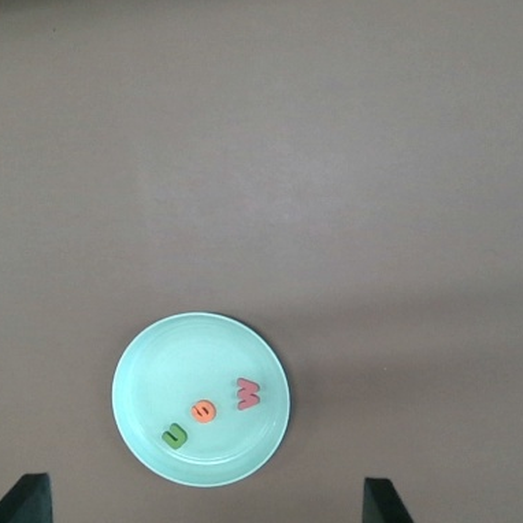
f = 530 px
Query: Please say if the blue plate located at (199, 382) is on the left or right of the tool. Reply in plain English.
Result: My answer: left.
Query: What is the forward (approach-axis) distance from the jaw tips to the blue plate located at (199, 382)? I need it in m. No need to be exact. Reply in plain English.
Result: 0.43 m from the fingertips.
